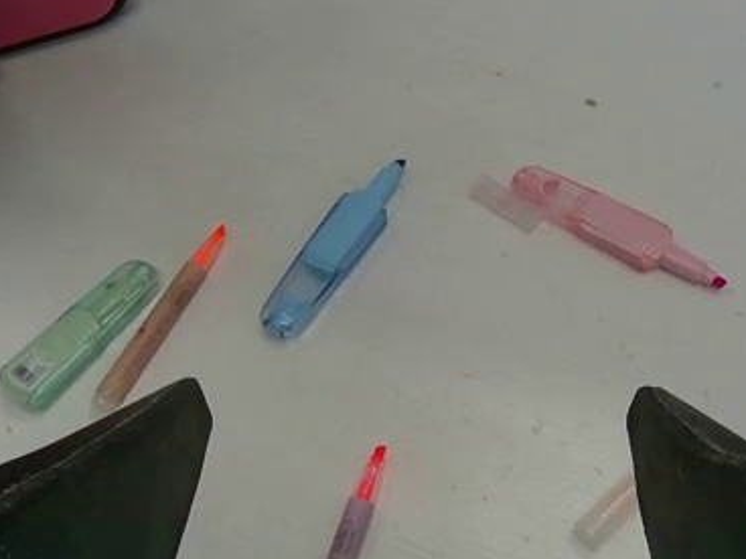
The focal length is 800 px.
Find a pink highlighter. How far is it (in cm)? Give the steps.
Position in the image: (639, 240)
Opposite edges: (513, 177), (727, 284)
Span in the image = sqrt((727 - 513)**2 + (284 - 177)**2) = 239 px
Actual span ~ 11.7 cm
Distance from the camera = focal length * actual span / span in the image = 800 * 11.7 / 239 = 39.2 cm
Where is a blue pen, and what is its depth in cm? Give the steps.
Position in the image: (355, 219)
Opposite edges: (316, 230), (358, 263)
Span in the image = sqrt((358 - 316)**2 + (263 - 230)**2) = 53 px
Actual span ~ 2.6 cm
Distance from the camera = focal length * actual span / span in the image = 800 * 2.6 / 53 = 39.2 cm
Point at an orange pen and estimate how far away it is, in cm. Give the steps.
Position in the image: (144, 345)
Opposite edges: (98, 410), (226, 228)
Span in the image = sqrt((226 - 98)**2 + (410 - 228)**2) = 223 px
Actual span ~ 10.7 cm
Distance from the camera = focal length * actual span / span in the image = 800 * 10.7 / 223 = 38.4 cm
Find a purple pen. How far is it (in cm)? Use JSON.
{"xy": [347, 547], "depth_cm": 31.7}
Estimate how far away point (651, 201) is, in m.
0.41
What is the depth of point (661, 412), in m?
0.13
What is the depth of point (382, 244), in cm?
39.8
